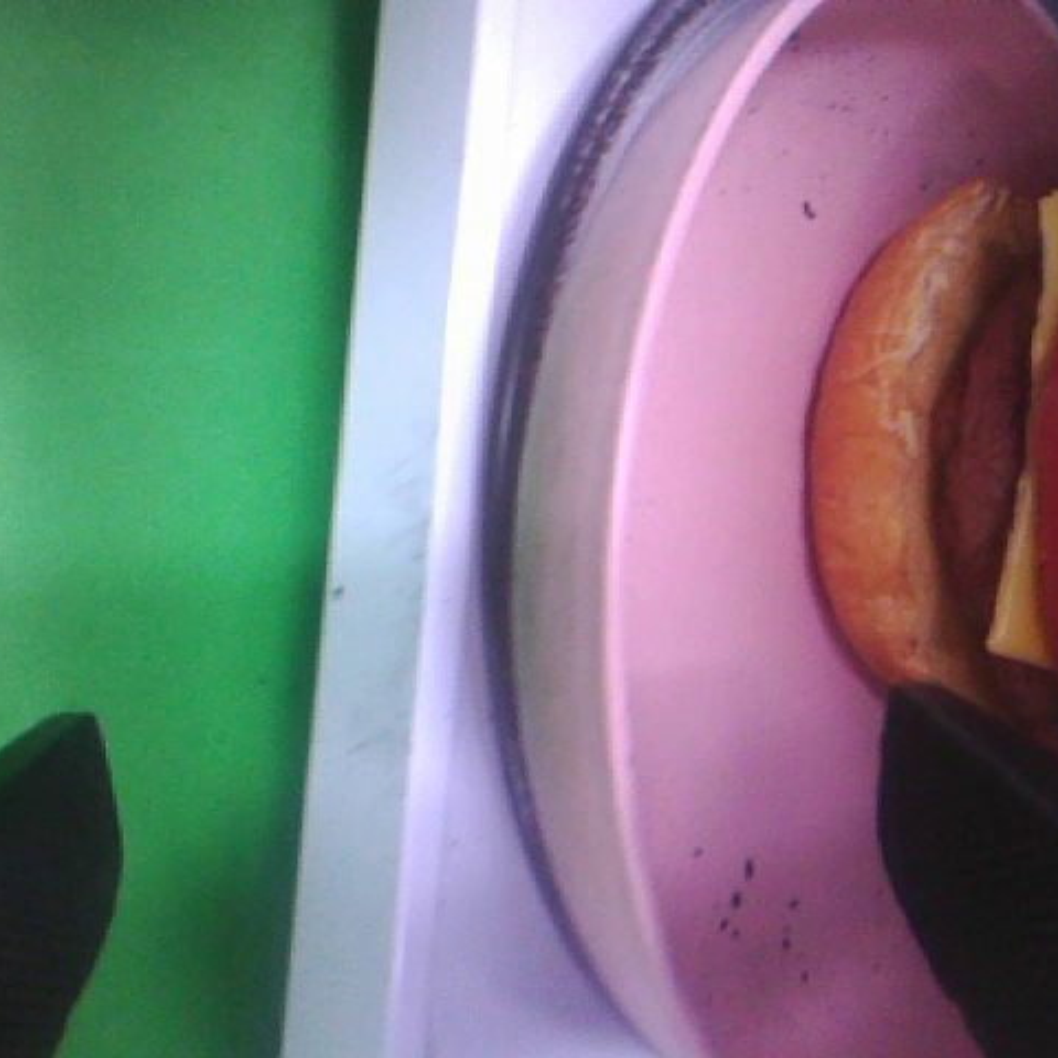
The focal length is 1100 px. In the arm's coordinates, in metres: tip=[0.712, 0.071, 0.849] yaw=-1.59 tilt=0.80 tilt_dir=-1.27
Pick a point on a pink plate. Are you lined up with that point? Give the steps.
Pink plate: pixel (728, 552)
Going straight down, the gripper lands at: (128, 637)
Offset right in the image ≈ 0.084 m
Offset up in the image ≈ 0.011 m
Image right, in the arm's axes = (cos(yaw), sin(yaw)) = (cos(-1.59), sin(-1.59)) = (-0.019, -1.000)
Image up, in the arm's axes = (-sin(yaw), cos(yaw)) = (1.000, -0.019)
Move = offset right × image right + offset up × image up = 0.084 × (-0.019, -1.000) + 0.011 × (1.000, -0.019) = (0.009, -0.084) m
New position = tip + move = (0.712, 0.071) + (0.009, -0.084) = (0.721, -0.013) m
Length of the move = √(0.009² + (-0.084)²) = 0.084 m
Lined up (within 0.02 m)? 0.084 ≥ 0.02, so no
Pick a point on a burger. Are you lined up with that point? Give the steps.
Burger: pixel (990, 505)
Going straight down, the gripper lands at: (128, 637)
Offset right in the image ≈ 0.107 m
Offset up in the image ≈ 0.021 m
Image right, in the arm's axes = (cos(yaw), sin(yaw)) = (cos(-1.59), sin(-1.59)) = (-0.019, -1.000)
Image up, in the arm's axes = (-sin(yaw), cos(yaw)) = (1.000, -0.019)
Move = offset right × image right + offset up × image up = 0.107 × (-0.019, -1.000) + 0.021 × (1.000, -0.019) = (0.019, -0.107) m
New position = tip + move = (0.712, 0.071) + (0.019, -0.107) = (0.731, -0.036) m
Length of the move = √(0.019² + (-0.107)²) = 0.109 m
Lined up (within 0.02 m)? 0.109 ≥ 0.02, so no
